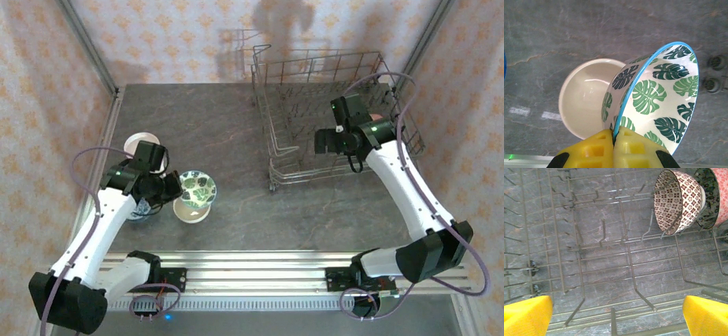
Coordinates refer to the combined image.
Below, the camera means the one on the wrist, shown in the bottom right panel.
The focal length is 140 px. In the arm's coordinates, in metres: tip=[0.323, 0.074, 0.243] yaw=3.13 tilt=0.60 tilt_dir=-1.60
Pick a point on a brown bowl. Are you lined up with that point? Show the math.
Brown bowl: pixel (675, 203)
Spot straight below the gripper: (616, 280)
Gap right in the image ~ 0.127 m
Gap up in the image ~ 0.166 m
Image right, in the arm's axes = (cos(yaw), sin(yaw)) = (cos(3.13), sin(3.13)) = (-1.000, 0.012)
Image up, in the arm's axes = (-sin(yaw), cos(yaw)) = (-0.012, -1.000)
Move = gap right * image right + gap up * image up = 0.127 * (-1.000, 0.012) + 0.166 * (-0.012, -1.000) = (-0.129, -0.164) m
Target = tip + move = (0.323, 0.074) + (-0.129, -0.164) = (0.194, -0.090) m
Length of the move = sqrt((-0.129)**2 + (-0.164)**2) = 0.209 m
Lined up (within 0.02 m)? 0.209 >= 0.02, so no
